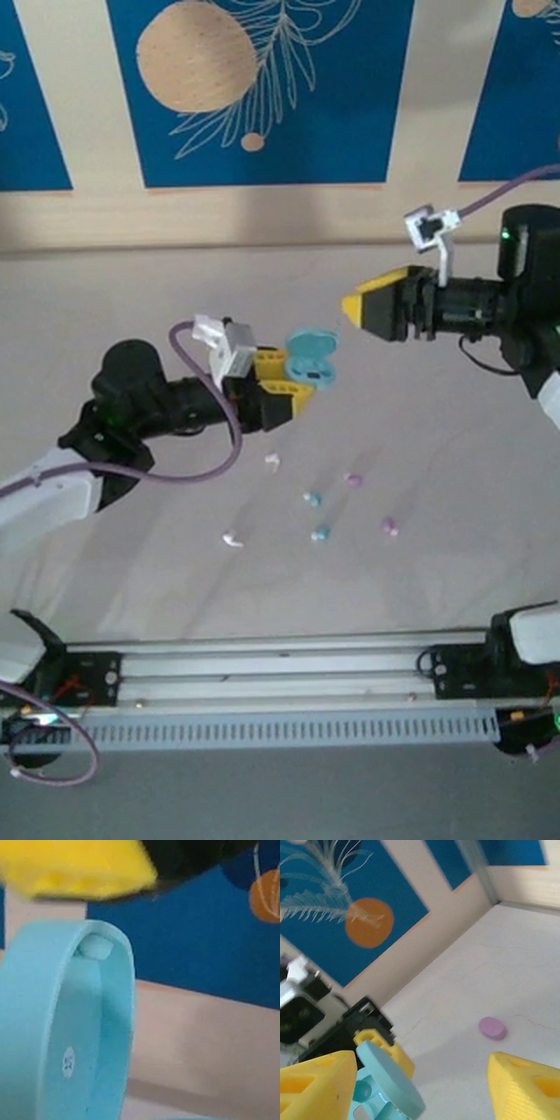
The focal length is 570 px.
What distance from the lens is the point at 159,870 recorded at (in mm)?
184

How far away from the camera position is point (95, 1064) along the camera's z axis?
3.94 inches

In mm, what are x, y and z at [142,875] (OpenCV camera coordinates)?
(1, -32, 178)

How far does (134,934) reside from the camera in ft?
2.311

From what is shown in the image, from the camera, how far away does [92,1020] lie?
0.096 meters

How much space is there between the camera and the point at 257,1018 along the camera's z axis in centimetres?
68.1

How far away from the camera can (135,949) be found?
0.709 meters

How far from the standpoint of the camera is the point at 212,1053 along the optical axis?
0.715m

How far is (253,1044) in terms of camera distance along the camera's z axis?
69.3cm

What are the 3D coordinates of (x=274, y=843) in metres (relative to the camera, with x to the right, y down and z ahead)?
(0.148, -0.148, 0.617)

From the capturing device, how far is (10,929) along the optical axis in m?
0.762

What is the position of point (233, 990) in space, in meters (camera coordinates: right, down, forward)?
(0.114, 0.013, 0.681)
